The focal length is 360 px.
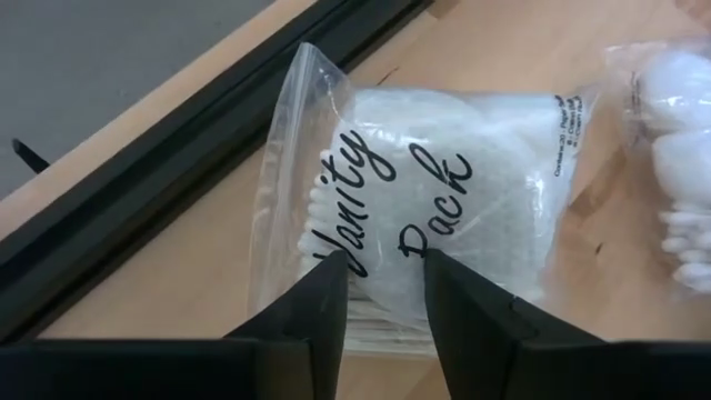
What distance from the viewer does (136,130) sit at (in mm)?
126

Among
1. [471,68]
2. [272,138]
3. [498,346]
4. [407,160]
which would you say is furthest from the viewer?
[471,68]

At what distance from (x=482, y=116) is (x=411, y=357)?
0.076m

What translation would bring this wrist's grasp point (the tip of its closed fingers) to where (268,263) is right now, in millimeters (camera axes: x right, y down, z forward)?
(-39, 1, 7)

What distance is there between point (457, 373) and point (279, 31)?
116 millimetres

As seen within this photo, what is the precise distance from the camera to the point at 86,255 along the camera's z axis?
0.104 m

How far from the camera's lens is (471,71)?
14.2cm

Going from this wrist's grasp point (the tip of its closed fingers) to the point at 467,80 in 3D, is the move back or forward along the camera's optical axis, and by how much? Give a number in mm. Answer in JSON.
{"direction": "forward", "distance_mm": 31}

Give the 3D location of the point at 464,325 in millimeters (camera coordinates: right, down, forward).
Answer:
(23, 26, 75)

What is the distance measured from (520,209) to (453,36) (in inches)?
3.28

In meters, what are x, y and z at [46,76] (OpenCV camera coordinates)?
(-0.802, -0.328, 0.916)

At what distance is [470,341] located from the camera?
73 millimetres

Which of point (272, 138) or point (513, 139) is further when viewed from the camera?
point (272, 138)

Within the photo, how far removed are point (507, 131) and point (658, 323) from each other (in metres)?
0.087

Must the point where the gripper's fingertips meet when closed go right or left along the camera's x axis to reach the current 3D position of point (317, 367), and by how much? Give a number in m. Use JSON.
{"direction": "left", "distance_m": 0.017}

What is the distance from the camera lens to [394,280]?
0.104 meters

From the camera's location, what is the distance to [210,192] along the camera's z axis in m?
0.124

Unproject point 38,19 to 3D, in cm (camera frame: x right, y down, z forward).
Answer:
(-84.6, -48.7, 94.5)

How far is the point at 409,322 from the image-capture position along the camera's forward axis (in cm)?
10.8

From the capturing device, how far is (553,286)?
0.121 metres

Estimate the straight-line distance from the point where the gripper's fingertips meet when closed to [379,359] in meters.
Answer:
0.030

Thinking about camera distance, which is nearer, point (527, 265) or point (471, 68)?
point (527, 265)

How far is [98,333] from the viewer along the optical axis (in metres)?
0.111

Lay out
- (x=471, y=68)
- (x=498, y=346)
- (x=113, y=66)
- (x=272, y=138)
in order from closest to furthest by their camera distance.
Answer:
1. (x=498, y=346)
2. (x=272, y=138)
3. (x=471, y=68)
4. (x=113, y=66)

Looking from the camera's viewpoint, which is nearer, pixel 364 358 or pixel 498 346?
pixel 498 346

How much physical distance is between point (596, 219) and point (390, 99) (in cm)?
8.7

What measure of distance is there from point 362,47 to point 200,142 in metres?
0.068
